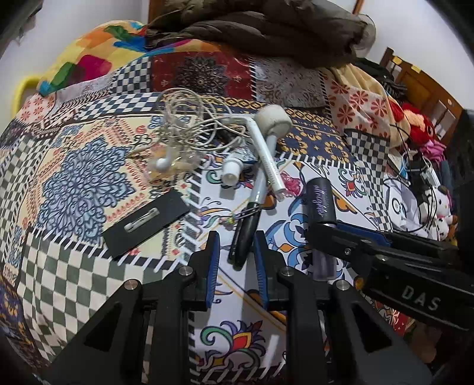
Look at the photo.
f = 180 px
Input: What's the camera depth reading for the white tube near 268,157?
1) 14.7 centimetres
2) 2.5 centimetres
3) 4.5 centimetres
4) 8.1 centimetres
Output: 1
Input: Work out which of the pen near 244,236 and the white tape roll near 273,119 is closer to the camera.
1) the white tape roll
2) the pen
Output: 2
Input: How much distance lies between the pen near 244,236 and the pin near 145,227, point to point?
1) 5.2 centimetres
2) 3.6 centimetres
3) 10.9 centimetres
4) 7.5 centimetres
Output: 4
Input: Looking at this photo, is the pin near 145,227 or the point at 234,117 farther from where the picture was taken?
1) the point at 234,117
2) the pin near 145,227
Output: 1
